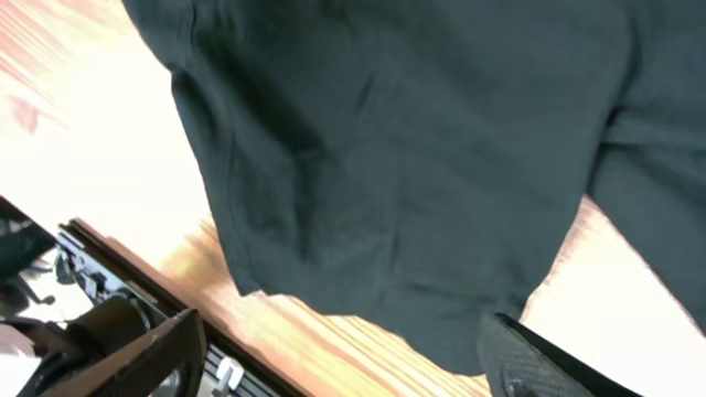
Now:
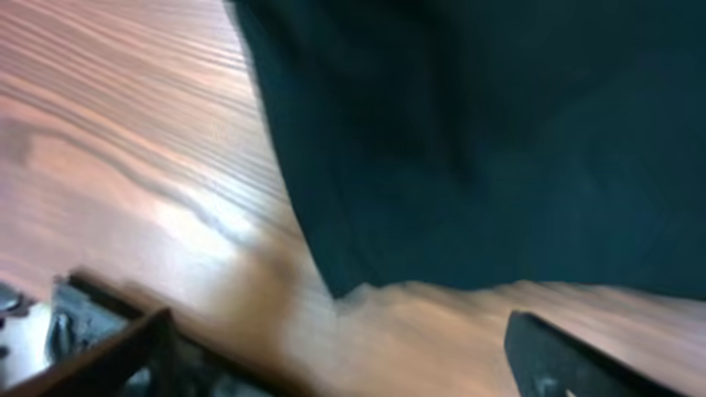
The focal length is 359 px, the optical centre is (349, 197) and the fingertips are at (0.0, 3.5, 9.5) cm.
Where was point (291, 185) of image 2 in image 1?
[215, 216]
